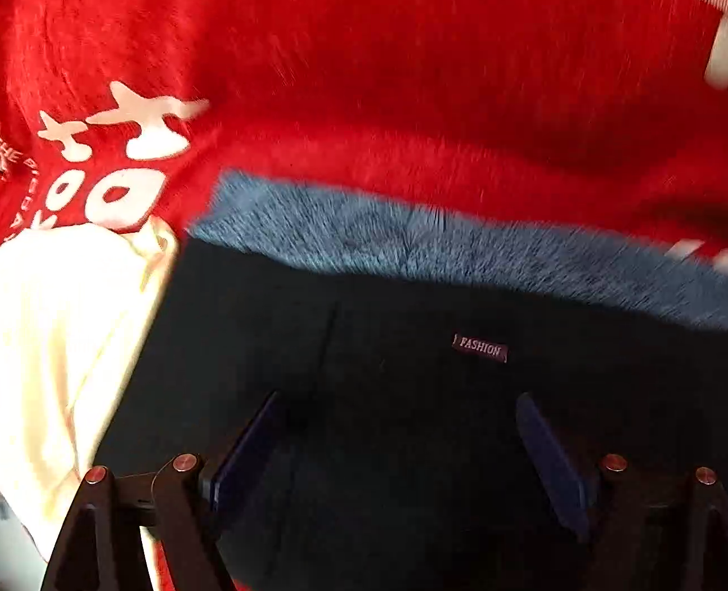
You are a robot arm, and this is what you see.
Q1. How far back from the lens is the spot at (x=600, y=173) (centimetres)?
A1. Somewhere near 15.4 centimetres.

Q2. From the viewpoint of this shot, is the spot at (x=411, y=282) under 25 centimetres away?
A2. Yes

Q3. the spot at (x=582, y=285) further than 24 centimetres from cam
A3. No

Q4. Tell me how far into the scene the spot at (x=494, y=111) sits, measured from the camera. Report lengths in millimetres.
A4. 147 millimetres from the camera.

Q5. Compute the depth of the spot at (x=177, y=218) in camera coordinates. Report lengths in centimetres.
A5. I'd estimate 19.4 centimetres.

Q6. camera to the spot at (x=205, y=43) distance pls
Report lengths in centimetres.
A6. I'd estimate 14.4 centimetres.

